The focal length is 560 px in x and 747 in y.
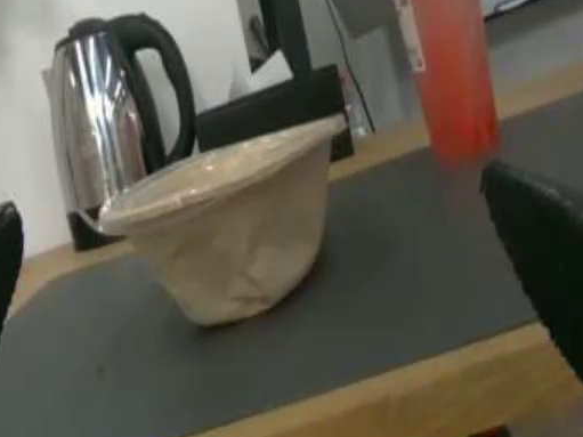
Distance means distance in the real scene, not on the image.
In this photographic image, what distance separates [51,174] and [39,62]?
0.139 m

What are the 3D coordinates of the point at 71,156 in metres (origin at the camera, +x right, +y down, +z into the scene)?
(-0.300, -0.062, 0.722)

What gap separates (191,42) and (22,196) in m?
0.341

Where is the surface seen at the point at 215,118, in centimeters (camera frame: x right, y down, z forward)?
(-10.2, -10.0, 73.1)

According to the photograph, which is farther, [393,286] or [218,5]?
[218,5]

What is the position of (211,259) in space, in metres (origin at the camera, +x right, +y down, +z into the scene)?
(-0.043, 0.016, 0.293)

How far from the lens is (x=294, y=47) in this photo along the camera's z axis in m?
0.997

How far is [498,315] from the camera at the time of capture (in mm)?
254

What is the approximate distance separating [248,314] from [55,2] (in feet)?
2.242

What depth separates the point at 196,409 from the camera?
25.0cm

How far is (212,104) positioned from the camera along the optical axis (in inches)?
34.17

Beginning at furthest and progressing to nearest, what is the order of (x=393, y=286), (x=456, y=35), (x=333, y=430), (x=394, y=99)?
(x=394, y=99)
(x=456, y=35)
(x=393, y=286)
(x=333, y=430)

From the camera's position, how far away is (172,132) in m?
0.851

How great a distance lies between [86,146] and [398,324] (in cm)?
56.2

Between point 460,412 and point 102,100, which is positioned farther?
point 102,100

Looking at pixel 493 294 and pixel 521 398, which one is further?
pixel 493 294

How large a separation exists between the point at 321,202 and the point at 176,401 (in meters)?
0.131

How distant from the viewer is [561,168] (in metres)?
0.414

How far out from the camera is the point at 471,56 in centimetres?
49.7

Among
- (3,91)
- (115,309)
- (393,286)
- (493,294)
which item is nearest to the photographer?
(493,294)

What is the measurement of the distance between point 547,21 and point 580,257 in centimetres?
326.9

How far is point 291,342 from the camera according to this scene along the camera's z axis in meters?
0.284

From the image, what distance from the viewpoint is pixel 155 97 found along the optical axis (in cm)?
85.0
